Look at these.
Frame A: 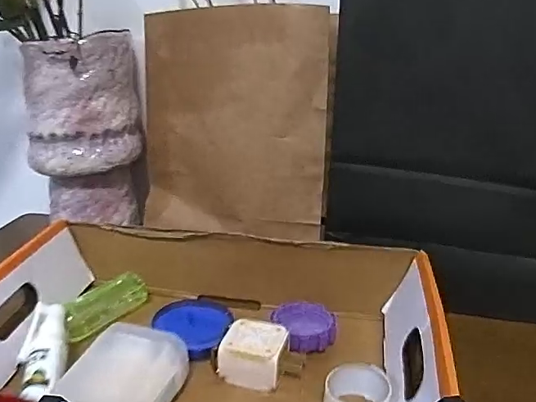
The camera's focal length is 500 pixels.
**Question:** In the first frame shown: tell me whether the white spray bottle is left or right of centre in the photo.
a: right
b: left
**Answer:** b

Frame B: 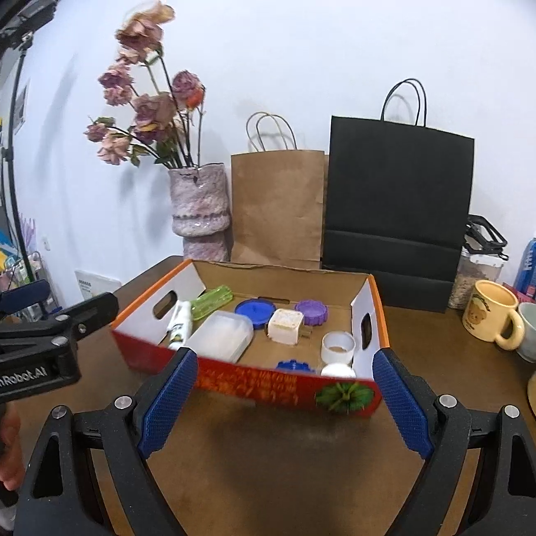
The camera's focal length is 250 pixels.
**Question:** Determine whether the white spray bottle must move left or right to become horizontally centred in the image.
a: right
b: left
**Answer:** a

